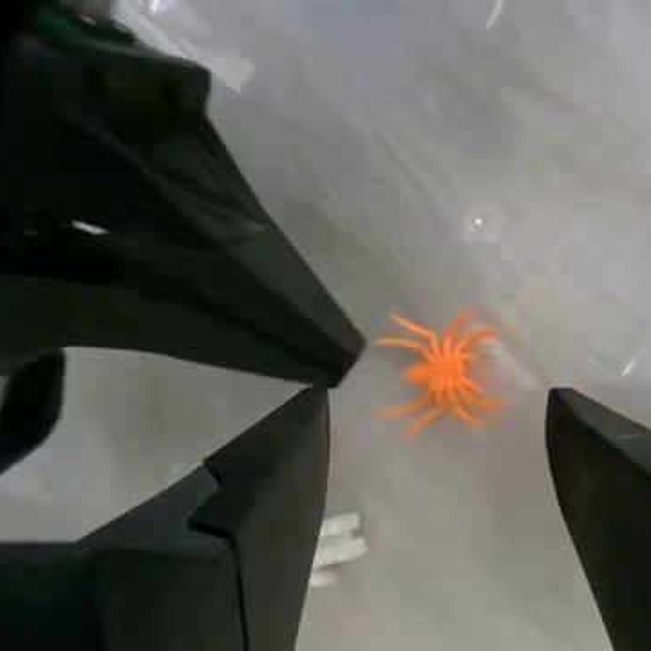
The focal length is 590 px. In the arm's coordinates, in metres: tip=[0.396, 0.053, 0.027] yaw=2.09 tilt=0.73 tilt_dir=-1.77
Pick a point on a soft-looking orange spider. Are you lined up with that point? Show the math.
Soft-looking orange spider: pixel (454, 391)
Spot straight below the gripper: (518, 415)
Error right in the image ≈ -0.017 m
Error up in the image ≈ 0.005 m
Image right, in the arm's axes = (cos(yaw), sin(yaw)) = (cos(2.09), sin(2.09)) = (-0.496, 0.868)
Image up, in the arm's axes = (-sin(yaw), cos(yaw)) = (-0.868, -0.496)
Move = error right · image right + error up · image up = -0.017 · (-0.496, 0.868) + 0.005 · (-0.868, -0.496) = (0.004, -0.017) m
New position = tip + move = (0.396, 0.053) + (0.004, -0.017) = (0.400, 0.036) m
Distance to move = √(0.004² + (-0.017)²) = 0.017 m
Lined up (within 0.02 m)? 0.017 < 0.02, so yes
